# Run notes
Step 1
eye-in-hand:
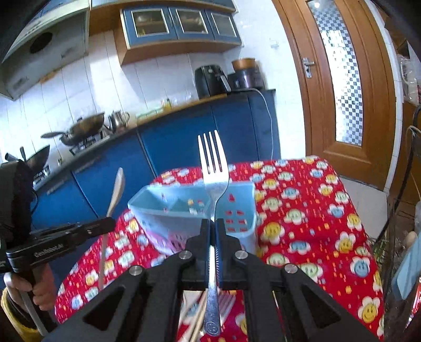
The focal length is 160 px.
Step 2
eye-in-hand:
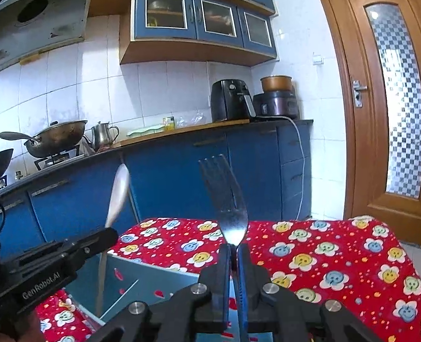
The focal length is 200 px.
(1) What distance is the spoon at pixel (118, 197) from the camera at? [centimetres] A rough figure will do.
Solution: 18 cm
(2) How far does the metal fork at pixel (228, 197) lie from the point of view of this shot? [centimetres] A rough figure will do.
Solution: 14 cm
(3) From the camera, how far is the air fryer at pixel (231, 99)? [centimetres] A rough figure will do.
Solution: 114 cm
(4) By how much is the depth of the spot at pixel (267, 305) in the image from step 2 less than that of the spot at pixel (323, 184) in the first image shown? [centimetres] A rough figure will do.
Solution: 24 cm
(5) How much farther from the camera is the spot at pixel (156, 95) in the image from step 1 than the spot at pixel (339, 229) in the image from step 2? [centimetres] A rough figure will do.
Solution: 83 cm
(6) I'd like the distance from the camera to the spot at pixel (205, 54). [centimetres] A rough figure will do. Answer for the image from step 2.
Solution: 121 cm
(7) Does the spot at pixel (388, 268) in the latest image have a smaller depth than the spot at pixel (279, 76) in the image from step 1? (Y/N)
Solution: Y
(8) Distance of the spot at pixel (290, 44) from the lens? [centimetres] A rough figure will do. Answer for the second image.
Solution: 124 cm
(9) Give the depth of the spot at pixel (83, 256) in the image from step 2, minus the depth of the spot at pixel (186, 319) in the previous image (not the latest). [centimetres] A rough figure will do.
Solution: -3 cm
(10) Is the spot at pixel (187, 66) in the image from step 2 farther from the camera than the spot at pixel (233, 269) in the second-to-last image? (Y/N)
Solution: Y
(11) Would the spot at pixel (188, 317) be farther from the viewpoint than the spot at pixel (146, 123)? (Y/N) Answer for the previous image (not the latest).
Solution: N
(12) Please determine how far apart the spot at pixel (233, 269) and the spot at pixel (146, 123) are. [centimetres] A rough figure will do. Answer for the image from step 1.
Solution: 78 cm
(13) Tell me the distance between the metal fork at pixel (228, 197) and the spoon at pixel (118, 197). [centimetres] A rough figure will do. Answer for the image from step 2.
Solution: 11 cm
